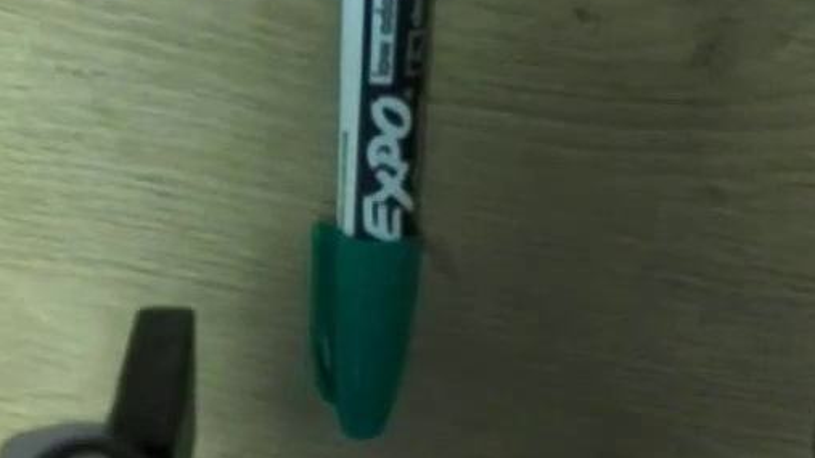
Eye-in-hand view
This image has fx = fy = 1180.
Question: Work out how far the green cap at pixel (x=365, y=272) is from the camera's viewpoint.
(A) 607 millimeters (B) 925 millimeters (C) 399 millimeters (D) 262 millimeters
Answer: (D)

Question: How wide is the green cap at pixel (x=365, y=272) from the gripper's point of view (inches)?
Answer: 0.9 inches

